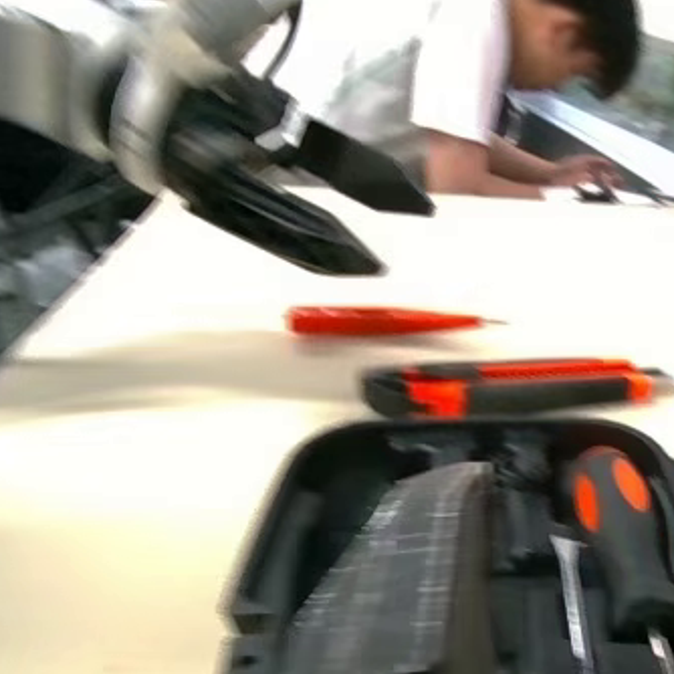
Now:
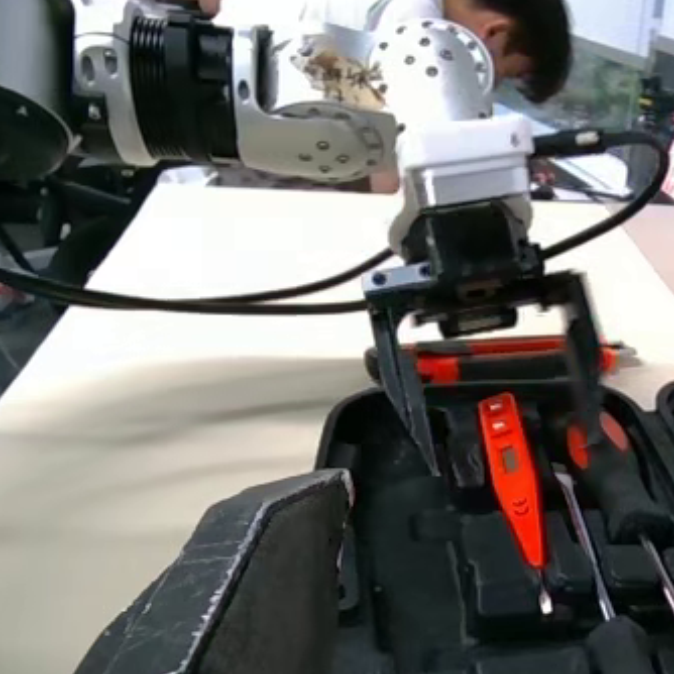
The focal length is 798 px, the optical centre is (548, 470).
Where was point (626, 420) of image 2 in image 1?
[649, 471]
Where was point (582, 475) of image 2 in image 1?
[590, 540]
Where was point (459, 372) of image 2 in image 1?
[461, 401]
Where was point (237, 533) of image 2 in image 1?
on the gripper
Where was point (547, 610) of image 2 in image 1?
out of view
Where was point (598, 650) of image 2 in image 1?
out of view
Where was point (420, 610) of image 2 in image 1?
out of view
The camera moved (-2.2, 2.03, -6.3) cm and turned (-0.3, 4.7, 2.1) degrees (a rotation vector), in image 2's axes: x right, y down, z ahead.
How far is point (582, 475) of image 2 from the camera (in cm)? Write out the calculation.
Match in image 1: (590, 540)
Lens distortion: small
Corrected for the turn = (590, 540) rotated by (0.3, -4.7, -2.1) degrees = (527, 535)
Disparity in y = 535 - 475 = 60 px
Pixels from centre = 535 - 470 = 65 px
Depth = (focal length * move down - pixels from centre * move ahead) / disparity = (798 * 2.03 - 65 * (-6.3)) / 60 = (1619.94 - (-409.5)) / 60 = 2029.44 / 60 = 33.8 cm
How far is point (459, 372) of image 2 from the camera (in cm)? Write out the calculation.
Match in image 1: (461, 401)
Lens distortion: small
Corrected for the turn = (461, 401) rotated by (0.3, -4.7, -2.1) degrees = (391, 400)
Disparity in x = 391 - 459 = -68 px
Pixels from centre = 391 - 548 = -157 px
Depth = (focal length * move right - pixels from centre * move ahead) / disparity = (798 * (-2.2) - (-157) * (-6.3)) / (-68) = (-1755.6 - 989.1) / (-68) = -2744.7 / (-68) = 40.4 cm
